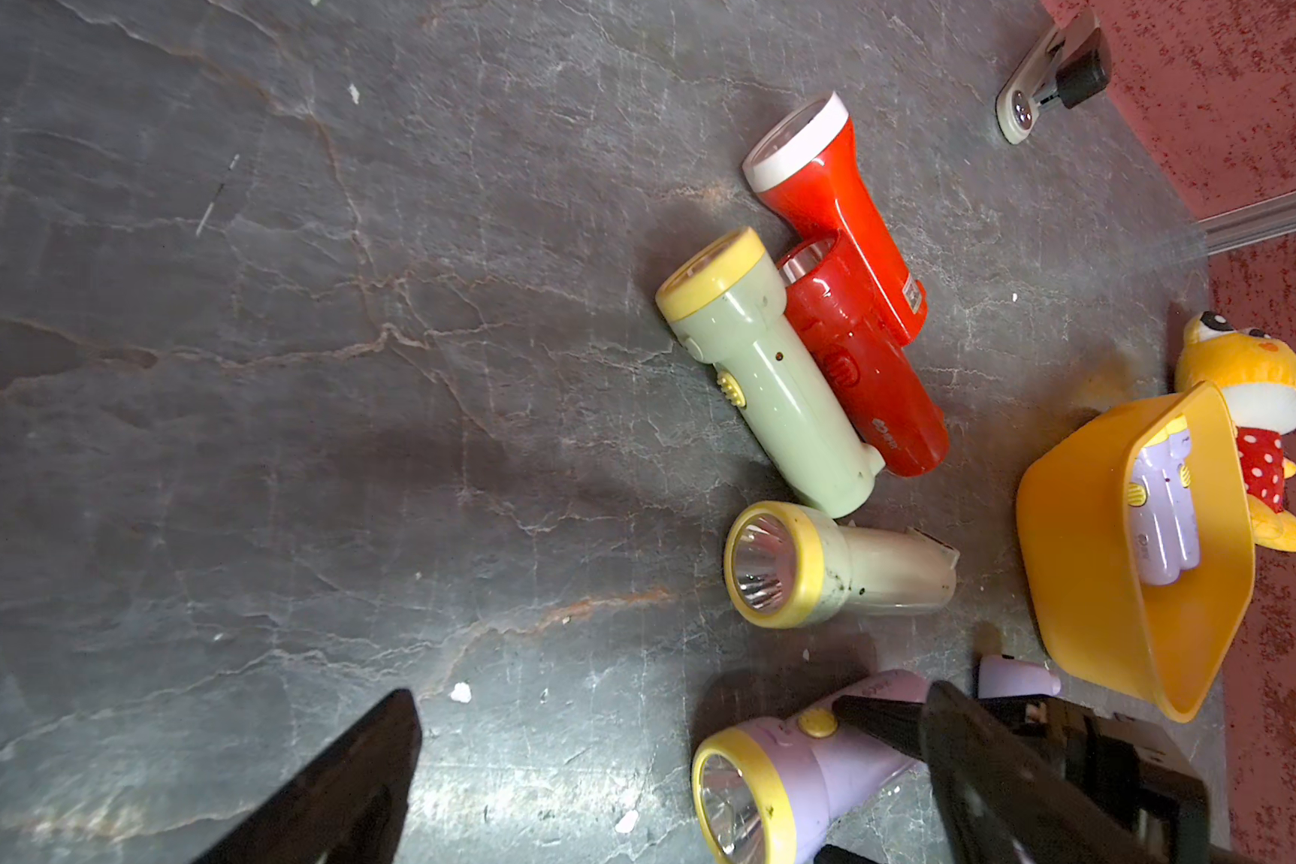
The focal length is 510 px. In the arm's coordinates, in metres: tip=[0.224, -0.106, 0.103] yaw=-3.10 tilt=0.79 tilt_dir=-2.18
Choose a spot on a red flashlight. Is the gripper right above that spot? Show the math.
Red flashlight: at (894, 413)
Spot straight below the gripper: (527, 614)
Error right in the image ≈ 0.161 m
Error up in the image ≈ 0.073 m
Image right, in the arm's axes = (cos(yaw), sin(yaw)) = (cos(-3.10), sin(-3.10)) = (-0.999, -0.042)
Image up, in the arm's axes = (-sin(yaw), cos(yaw)) = (0.042, -0.999)
Move = error right × image right + error up × image up = 0.161 × (-0.999, -0.042) + 0.073 × (0.042, -0.999) = (-0.158, -0.080) m
Goal = tip + move = (0.224, -0.106) + (-0.158, -0.080) = (0.066, -0.186) m
Distance to move = √((-0.158)² + (-0.080)²) = 0.177 m
Lined up (within 0.02 m)? 0.177 ≥ 0.02, so no
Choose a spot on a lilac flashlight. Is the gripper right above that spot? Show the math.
Lilac flashlight: at (778, 776)
Spot straight below the gripper: (527, 614)
Error right in the image ≈ 0.075 m
Error up in the image ≈ -0.051 m
Image right, in the arm's axes = (cos(yaw), sin(yaw)) = (cos(-3.10), sin(-3.10)) = (-0.999, -0.042)
Image up, in the arm's axes = (-sin(yaw), cos(yaw)) = (0.042, -0.999)
Move = error right × image right + error up × image up = 0.075 × (-0.999, -0.042) + (-0.051) × (0.042, -0.999) = (-0.077, 0.048) m
Goal = tip + move = (0.224, -0.106) + (-0.077, 0.048) = (0.147, -0.058) m
Distance to move = √((-0.077)² + 0.048²) = 0.091 m
Lined up (within 0.02 m)? 0.091 ≥ 0.02, so no
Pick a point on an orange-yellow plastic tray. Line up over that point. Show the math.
Orange-yellow plastic tray: at (1139, 638)
Spot straight below the gripper: (527, 614)
Error right in the image ≈ 0.328 m
Error up in the image ≈ -0.039 m
Image right, in the arm's axes = (cos(yaw), sin(yaw)) = (cos(-3.10), sin(-3.10)) = (-0.999, -0.042)
Image up, in the arm's axes = (-sin(yaw), cos(yaw)) = (0.042, -0.999)
Move = error right × image right + error up × image up = 0.328 × (-0.999, -0.042) + (-0.039) × (0.042, -0.999) = (-0.329, 0.025) m
Goal = tip + move = (0.224, -0.106) + (-0.329, 0.025) = (-0.105, -0.081) m
Distance to move = √((-0.329)² + 0.025²) = 0.330 m
Lined up before the move (within 0.02 m)? 0.330 ≥ 0.02, so no
